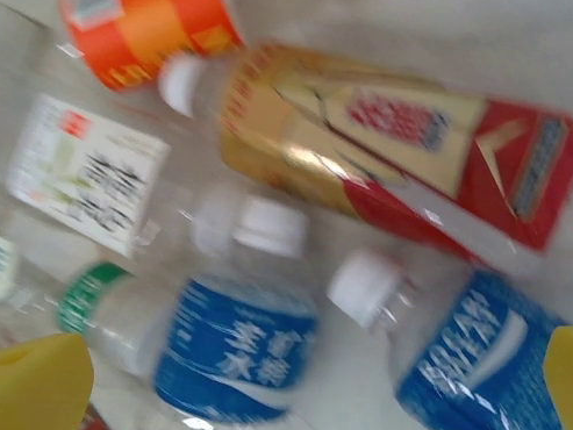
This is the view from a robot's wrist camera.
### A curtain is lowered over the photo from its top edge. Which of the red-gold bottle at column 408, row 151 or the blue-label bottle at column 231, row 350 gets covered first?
the red-gold bottle

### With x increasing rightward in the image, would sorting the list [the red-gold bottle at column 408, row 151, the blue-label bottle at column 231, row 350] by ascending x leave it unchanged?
no

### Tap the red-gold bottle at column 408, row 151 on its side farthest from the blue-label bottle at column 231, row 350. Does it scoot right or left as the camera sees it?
left

